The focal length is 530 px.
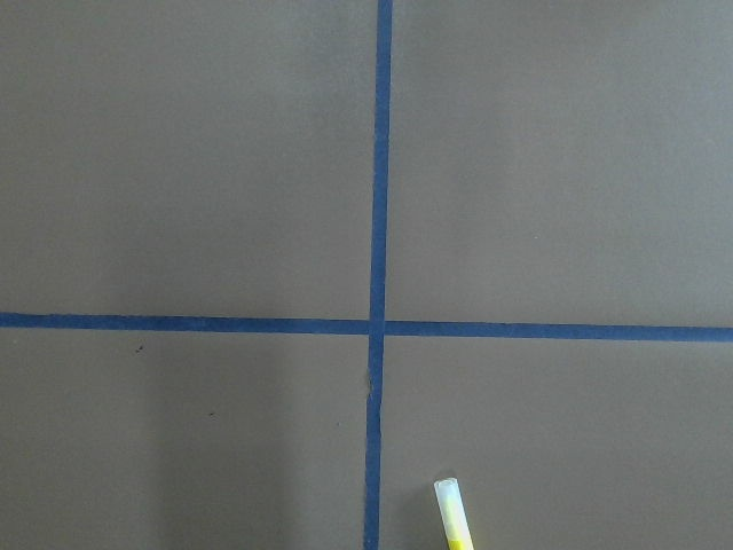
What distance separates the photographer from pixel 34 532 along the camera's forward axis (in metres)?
0.349

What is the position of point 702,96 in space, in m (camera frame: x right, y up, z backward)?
(0.238, 0.125, -0.374)

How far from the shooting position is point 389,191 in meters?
0.365

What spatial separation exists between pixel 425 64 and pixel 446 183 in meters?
0.085

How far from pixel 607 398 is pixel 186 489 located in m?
0.292

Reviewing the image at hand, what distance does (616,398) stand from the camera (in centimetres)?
36.4

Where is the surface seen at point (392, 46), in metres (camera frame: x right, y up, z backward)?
(0.017, 0.158, -0.369)

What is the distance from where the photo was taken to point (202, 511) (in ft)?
1.156

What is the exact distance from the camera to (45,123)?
360 mm

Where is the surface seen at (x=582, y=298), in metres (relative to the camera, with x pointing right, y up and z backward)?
(0.148, -0.017, -0.366)

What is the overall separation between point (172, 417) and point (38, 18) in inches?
11.37

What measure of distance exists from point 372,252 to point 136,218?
16.2 cm

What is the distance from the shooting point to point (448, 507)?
34.5 cm

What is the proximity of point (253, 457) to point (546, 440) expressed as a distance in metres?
0.199

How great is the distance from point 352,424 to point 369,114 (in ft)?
0.699

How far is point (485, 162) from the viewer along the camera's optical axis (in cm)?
36.8

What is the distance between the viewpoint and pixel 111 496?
35.1 centimetres

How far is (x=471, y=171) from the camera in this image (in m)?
0.367
